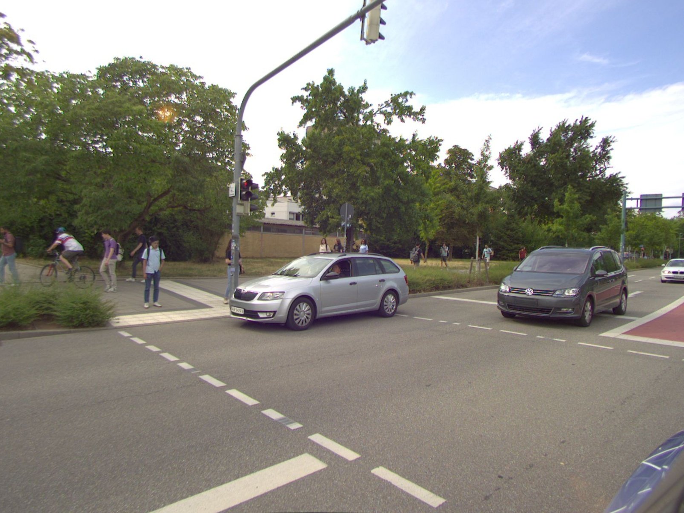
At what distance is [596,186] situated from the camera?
5743cm

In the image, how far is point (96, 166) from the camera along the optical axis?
1319 cm

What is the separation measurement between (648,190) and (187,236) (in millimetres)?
45183

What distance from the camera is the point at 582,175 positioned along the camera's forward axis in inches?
2158

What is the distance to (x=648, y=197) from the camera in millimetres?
44771

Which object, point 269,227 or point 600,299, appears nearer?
point 600,299

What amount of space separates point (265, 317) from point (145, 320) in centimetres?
266

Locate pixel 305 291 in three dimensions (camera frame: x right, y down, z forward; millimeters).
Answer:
(-718, 651, 8120)

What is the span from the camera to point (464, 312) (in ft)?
35.4

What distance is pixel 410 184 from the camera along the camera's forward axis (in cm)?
2505

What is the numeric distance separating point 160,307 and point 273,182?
21591mm

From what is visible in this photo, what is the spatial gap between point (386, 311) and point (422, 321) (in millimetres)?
1003

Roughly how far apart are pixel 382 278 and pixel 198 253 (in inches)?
651

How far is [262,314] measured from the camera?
7.92 meters

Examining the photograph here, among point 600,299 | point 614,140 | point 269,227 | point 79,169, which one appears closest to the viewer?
point 600,299

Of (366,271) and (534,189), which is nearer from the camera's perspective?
(366,271)

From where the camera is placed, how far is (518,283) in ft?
32.0

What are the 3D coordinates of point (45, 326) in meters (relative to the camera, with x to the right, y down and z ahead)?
(-5.28, 1.21, 7.26)

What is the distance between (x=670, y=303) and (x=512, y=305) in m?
7.22

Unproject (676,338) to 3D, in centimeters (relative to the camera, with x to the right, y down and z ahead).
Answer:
(594, 140, 799)

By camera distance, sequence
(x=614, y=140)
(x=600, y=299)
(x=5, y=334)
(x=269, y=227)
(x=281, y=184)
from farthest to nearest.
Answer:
1. (x=614, y=140)
2. (x=269, y=227)
3. (x=281, y=184)
4. (x=600, y=299)
5. (x=5, y=334)

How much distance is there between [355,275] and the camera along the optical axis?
9.22 metres

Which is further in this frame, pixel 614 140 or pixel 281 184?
pixel 614 140
